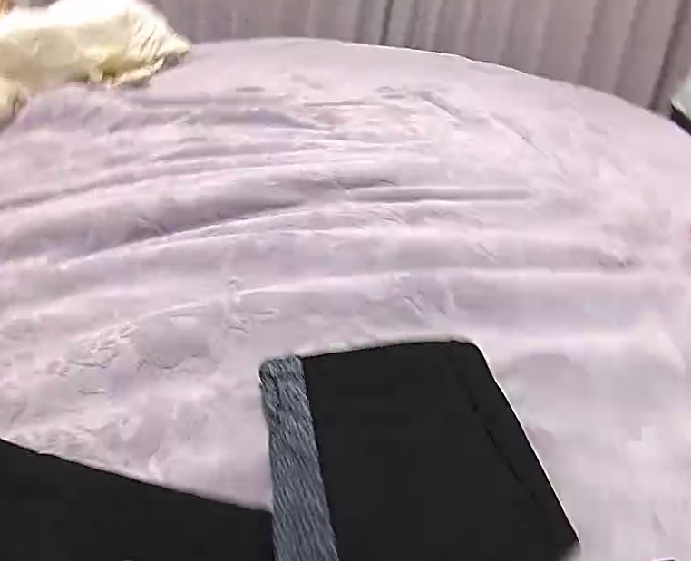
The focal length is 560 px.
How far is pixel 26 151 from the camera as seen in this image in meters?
0.712

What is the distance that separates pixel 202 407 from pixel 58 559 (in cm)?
12.1

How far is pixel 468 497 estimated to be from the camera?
257mm

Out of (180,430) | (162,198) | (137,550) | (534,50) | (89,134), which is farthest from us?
(534,50)

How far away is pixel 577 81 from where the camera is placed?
66.69 inches

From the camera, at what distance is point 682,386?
0.356 meters

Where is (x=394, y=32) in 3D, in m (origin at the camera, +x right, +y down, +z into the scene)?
(0.137, -0.825, 1.703)

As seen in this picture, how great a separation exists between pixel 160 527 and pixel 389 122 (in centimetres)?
68.8

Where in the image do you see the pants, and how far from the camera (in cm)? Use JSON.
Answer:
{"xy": [429, 478], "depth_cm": 26.6}

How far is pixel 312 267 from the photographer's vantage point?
0.436m

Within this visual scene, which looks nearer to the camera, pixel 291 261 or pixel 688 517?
pixel 688 517

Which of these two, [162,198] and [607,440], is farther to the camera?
[162,198]

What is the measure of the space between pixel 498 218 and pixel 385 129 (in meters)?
0.305

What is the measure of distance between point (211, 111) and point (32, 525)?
70.4 centimetres

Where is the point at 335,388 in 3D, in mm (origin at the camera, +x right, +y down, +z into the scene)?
(-6, 62, 319)

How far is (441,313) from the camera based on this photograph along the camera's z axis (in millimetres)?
399

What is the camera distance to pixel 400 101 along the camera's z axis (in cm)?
92.3

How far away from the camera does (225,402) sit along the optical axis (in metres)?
0.311
